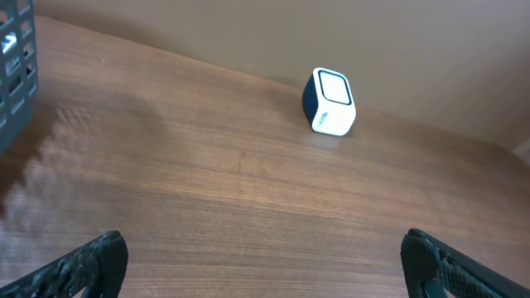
What up/down adjustment of the end effector, in its own frame, centers it on the basket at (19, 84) in mm?
up by 12
Say whether the basket is left of the gripper. (Y/N)
Y
